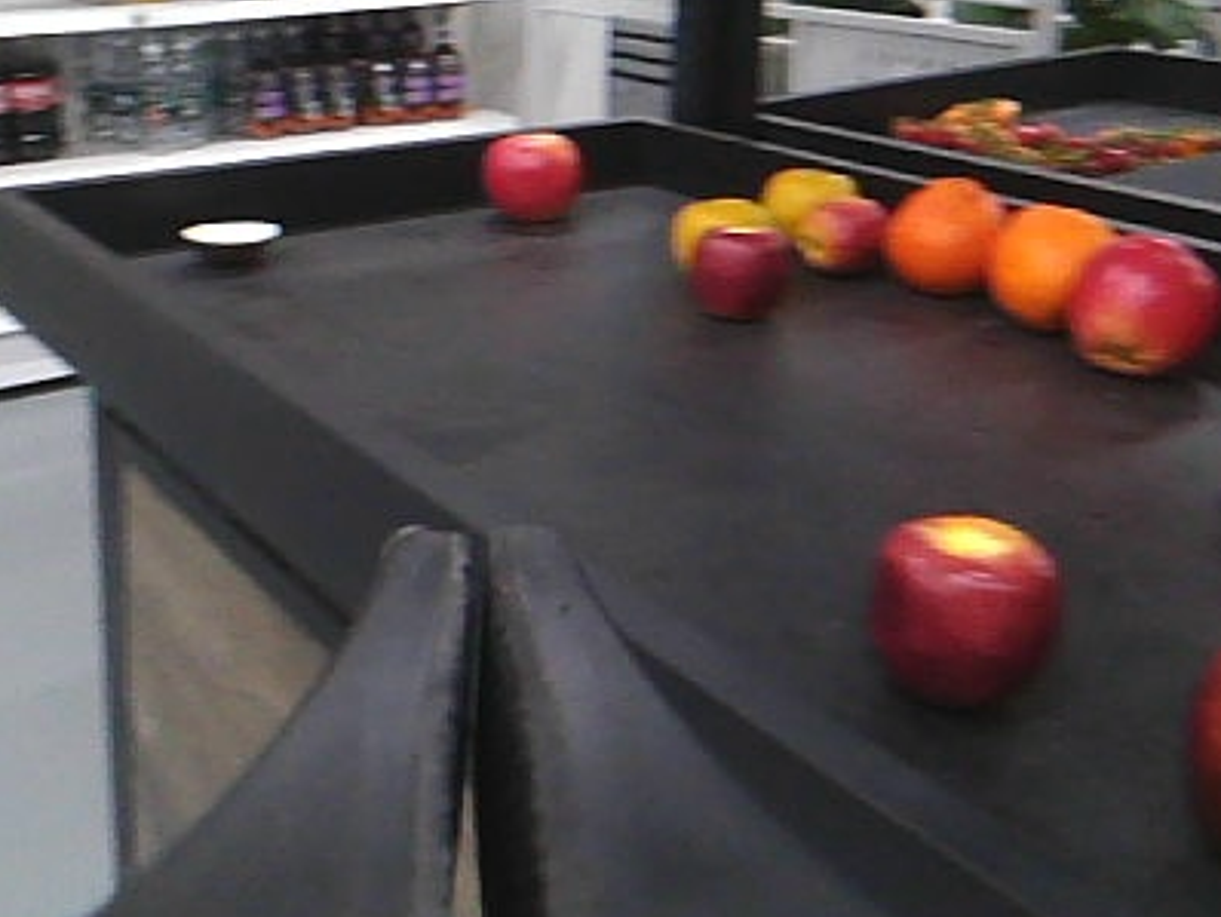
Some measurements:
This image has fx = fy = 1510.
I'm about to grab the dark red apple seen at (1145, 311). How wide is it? Close to 0.098 m.
